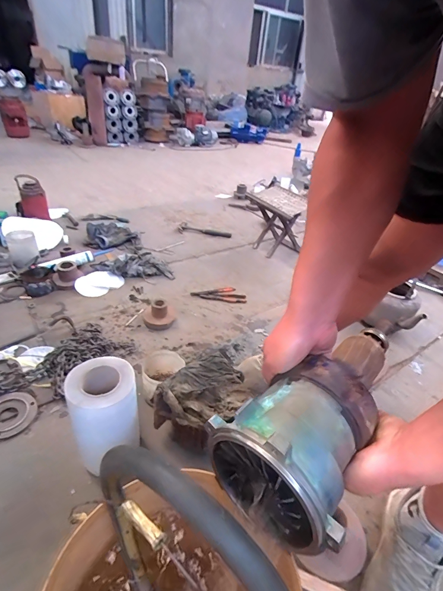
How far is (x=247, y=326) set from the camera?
4.288ft

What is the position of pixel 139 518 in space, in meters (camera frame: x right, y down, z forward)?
(-0.071, 0.193, 0.286)

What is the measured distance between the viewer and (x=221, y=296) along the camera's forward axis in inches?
57.91

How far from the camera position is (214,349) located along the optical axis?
1165 millimetres

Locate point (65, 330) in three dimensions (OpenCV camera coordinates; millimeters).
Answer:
(-567, 129, 1200)

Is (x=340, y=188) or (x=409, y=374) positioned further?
(x=409, y=374)

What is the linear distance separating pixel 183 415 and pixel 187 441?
10.8cm

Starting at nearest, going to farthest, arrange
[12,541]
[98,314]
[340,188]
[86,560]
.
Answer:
[340,188] → [86,560] → [12,541] → [98,314]

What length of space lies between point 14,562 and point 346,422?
2.294ft

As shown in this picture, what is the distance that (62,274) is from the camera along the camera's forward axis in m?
1.451

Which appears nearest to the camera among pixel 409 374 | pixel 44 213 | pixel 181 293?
pixel 409 374

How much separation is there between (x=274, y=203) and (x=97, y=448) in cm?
143.1

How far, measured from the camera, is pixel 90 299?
1395mm

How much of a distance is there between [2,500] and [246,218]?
2067 mm

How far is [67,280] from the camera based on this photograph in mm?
1456

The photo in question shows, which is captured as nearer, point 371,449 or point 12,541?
point 371,449

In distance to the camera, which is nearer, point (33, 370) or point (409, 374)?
point (33, 370)

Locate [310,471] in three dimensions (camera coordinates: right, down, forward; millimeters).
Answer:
(87, 173, 324)

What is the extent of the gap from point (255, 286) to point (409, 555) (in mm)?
1091

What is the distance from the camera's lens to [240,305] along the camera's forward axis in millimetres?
1431

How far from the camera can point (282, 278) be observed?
161.5cm

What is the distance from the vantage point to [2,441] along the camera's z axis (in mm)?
828

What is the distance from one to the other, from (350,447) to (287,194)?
65.37 inches
